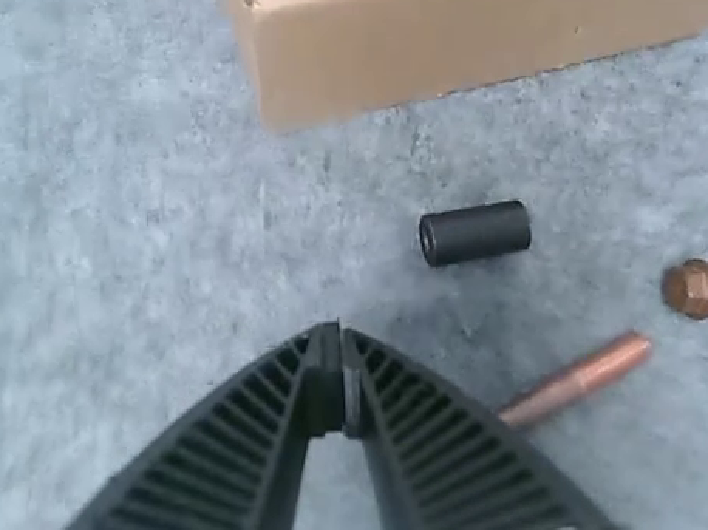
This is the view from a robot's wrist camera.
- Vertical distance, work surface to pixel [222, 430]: 0.12m
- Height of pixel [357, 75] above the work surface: 0.03m
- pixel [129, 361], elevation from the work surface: 0.00m
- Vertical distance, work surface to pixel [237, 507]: 0.13m
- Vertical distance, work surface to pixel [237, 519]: 0.13m
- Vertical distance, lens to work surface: 0.23m
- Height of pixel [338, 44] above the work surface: 0.05m
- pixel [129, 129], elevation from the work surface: 0.00m
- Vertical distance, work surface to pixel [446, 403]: 0.12m
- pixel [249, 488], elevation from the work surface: 0.13m
